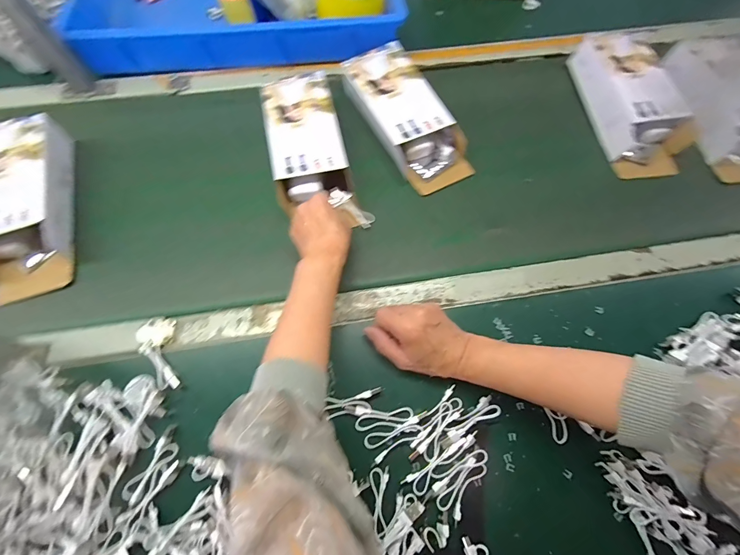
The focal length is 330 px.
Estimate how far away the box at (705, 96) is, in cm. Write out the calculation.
Endpoints: (727, 36), (727, 183)
Actual span: about 23.6 cm
Span in the image = 183 - 36 = 147 px
Distance = focal length * actual span / span in the image = 330 * 23.6 / 147 = 53.0 cm
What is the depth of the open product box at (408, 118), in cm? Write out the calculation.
Endpoints: (364, 53), (454, 183)
Actual span: about 24.9 cm
Span in the image = sqrt((454 - 364)^2 + (183 - 53)^2) = 158 px
Distance = focal length * actual span / span in the image = 330 * 24.9 / 158 = 52.0 cm
